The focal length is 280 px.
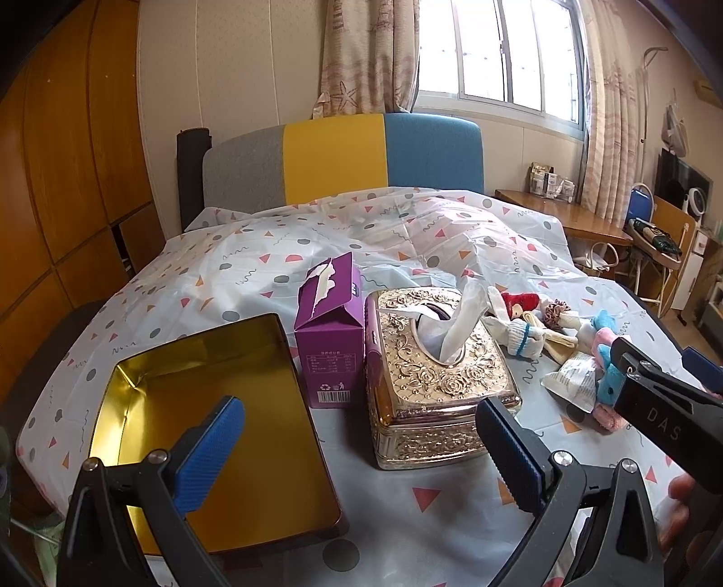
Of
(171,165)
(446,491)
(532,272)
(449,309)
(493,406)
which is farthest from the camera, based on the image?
(171,165)

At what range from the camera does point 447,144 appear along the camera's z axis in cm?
85.7

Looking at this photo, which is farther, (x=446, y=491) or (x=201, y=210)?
(x=201, y=210)

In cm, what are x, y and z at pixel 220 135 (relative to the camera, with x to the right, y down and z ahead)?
(-67.7, -87.4, 101.5)

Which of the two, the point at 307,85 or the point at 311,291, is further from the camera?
the point at 307,85

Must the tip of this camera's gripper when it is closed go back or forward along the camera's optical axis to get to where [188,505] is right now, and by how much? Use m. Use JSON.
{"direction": "back", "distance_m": 0.076}

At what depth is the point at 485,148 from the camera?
42.44 inches

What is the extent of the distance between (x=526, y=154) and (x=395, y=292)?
1.38 metres

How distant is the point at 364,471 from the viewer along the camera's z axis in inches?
9.36

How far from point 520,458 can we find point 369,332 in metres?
0.20

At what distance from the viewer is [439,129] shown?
0.84 m

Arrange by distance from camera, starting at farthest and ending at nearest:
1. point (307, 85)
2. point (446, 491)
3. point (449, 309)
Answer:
point (307, 85)
point (449, 309)
point (446, 491)

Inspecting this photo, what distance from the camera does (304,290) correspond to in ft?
0.90

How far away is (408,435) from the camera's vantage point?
0.636 feet

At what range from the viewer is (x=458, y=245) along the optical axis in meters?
0.55

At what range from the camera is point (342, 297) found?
0.757 ft

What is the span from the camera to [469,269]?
482mm

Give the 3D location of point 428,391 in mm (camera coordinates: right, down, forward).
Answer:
(51, 56, 195)

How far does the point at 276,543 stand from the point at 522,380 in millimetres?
334

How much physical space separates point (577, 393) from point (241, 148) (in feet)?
4.08

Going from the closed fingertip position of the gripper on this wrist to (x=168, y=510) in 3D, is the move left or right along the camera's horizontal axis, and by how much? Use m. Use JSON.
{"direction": "left", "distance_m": 0.045}

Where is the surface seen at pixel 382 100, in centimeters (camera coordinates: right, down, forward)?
(9.4, -88.1, 88.4)

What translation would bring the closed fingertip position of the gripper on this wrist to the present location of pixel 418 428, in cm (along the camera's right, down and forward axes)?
(4.3, 4.9, 5.9)

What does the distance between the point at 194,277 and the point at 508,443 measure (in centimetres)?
64.9

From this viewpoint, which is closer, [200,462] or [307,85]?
[200,462]

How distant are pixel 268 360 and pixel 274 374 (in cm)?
3.0

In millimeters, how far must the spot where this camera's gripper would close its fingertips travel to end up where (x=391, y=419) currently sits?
75
